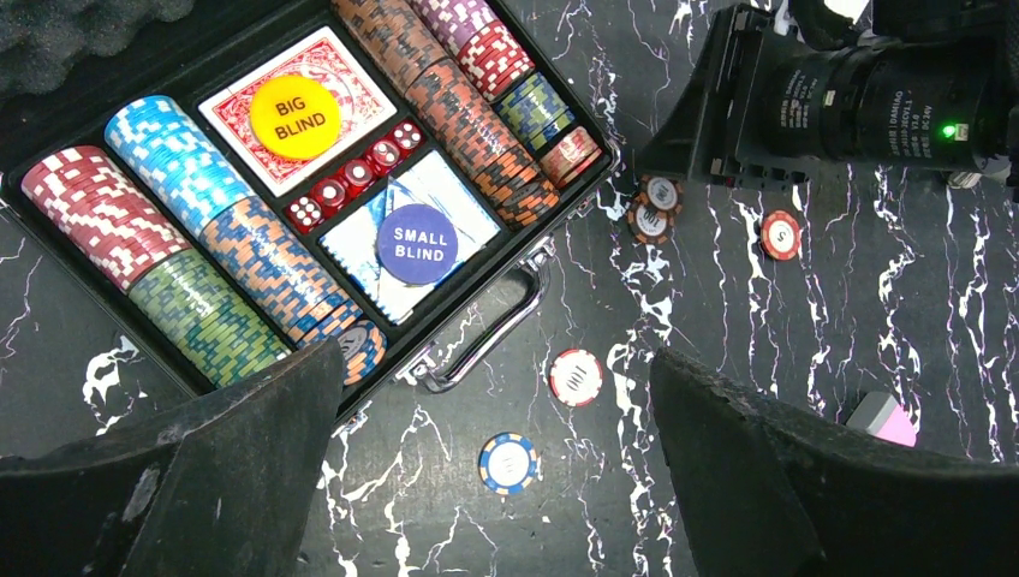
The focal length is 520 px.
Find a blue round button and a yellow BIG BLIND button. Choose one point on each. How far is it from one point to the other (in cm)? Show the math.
Blue round button: at (415, 247), depth ≈ 30.1 cm
Yellow BIG BLIND button: at (295, 108), depth ≈ 29.2 cm
Difference across the image ≈ 10.2 cm
Depth difference = 30.1 - 29.2 = 0.9 cm
Straight-line distance = sqrt(difference across the image^2 + depth difference^2) = sqrt(10.2^2 + 0.9^2) = 10.2 cm
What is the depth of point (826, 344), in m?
0.45
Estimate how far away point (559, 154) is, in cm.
33.1
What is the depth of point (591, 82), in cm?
39.5
